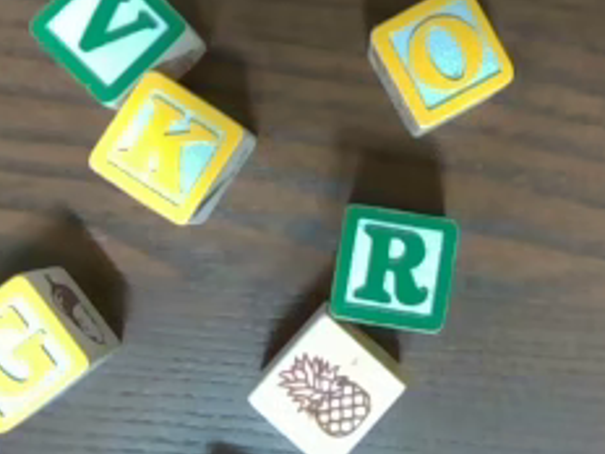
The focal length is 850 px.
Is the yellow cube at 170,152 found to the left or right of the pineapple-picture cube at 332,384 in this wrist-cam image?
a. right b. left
b

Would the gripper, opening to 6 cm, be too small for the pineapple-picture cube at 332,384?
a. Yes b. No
b

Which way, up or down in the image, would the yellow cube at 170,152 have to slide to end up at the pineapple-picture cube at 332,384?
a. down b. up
a

